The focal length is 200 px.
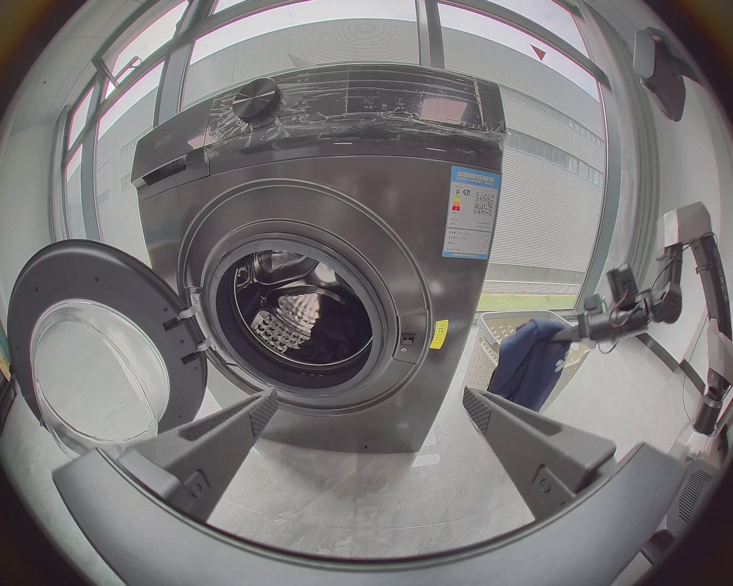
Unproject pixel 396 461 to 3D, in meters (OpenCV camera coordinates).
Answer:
(0.090, 0.509, 0.482)

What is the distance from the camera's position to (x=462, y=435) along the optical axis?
21.23 inches

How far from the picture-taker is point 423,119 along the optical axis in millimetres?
165

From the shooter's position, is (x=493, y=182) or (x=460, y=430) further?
(x=460, y=430)

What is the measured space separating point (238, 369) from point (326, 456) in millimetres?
386

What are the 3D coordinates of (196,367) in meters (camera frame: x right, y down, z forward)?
(-0.329, 0.145, 0.296)

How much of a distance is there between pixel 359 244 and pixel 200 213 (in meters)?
0.24

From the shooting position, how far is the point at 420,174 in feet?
0.65

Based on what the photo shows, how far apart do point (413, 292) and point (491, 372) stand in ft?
1.42

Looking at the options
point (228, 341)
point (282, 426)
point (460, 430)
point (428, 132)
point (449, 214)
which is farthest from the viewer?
point (460, 430)

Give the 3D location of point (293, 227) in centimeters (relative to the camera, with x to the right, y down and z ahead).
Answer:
(-9.5, -8.5, 24.2)

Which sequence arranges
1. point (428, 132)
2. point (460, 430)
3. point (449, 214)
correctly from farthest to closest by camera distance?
point (460, 430) > point (449, 214) > point (428, 132)

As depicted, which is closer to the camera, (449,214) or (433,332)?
(449,214)

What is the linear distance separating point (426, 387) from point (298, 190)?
0.38m

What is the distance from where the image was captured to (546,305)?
1.16m

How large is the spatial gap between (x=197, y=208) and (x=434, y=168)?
32.5cm

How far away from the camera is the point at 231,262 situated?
259 millimetres

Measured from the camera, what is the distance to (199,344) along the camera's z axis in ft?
1.01

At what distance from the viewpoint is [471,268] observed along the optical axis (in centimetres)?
24.4

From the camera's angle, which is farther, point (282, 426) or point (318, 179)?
point (282, 426)

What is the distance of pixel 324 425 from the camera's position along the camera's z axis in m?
0.43

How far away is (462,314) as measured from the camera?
0.28m

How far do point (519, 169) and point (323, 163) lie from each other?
119.7cm
